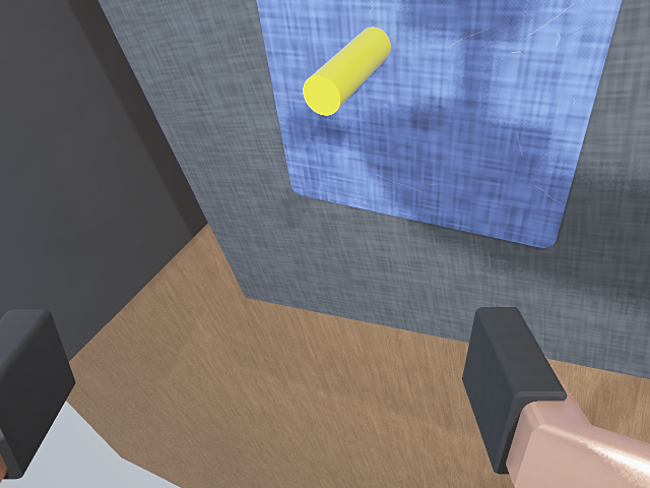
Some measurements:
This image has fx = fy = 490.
Question: Can you estimate how far the cylinder at (346,71) is from the surface at (585,178)?
Options: 33.8cm | 20.0cm
Answer: 20.0cm

Question: depth from camera for the surface at (24,258)
Options: 66.3cm | 261.7cm | 165.5cm | 104.7cm
Answer: 66.3cm

Question: What's the z-distance of the surface at (585,178) from the camera?
Options: 37.0cm | 18.4cm | 9.1cm | 74.6cm
Answer: 37.0cm

Question: Tell me the distance from the viewpoint to the cylinder at (346,71).
Options: 32.2cm | 59.4cm
Answer: 32.2cm

Question: How far is it from the surface at (598,301) over to the surface at (24,258)?
Options: 69.3cm | 22.0cm | 39.0cm | 12.4cm
Answer: 69.3cm

